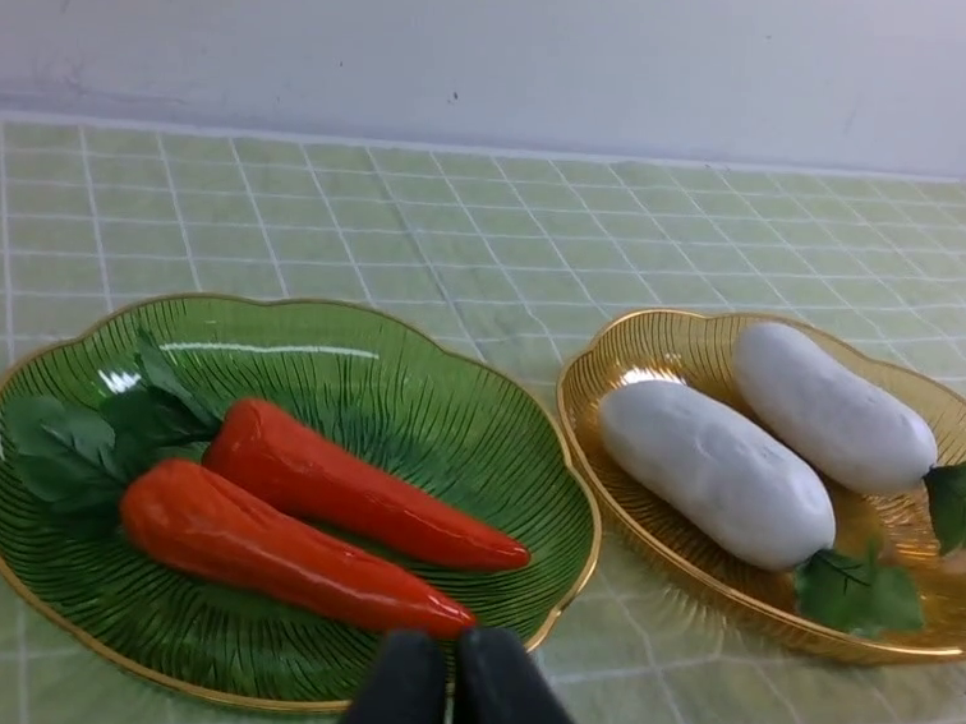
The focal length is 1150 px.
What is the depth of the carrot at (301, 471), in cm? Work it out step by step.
Real size: about 16.4 cm
Edges: (141, 382), (479, 570)
Size in the image = sqrt((479 - 141)^2 + (570 - 382)^2) = 387 px
Distance from the camera = focal length * real size / size in the image = 1150 * 16.4 / 387 = 48.7 cm
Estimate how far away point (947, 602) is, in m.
0.533
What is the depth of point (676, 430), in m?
0.531
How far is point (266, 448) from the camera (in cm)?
46.9
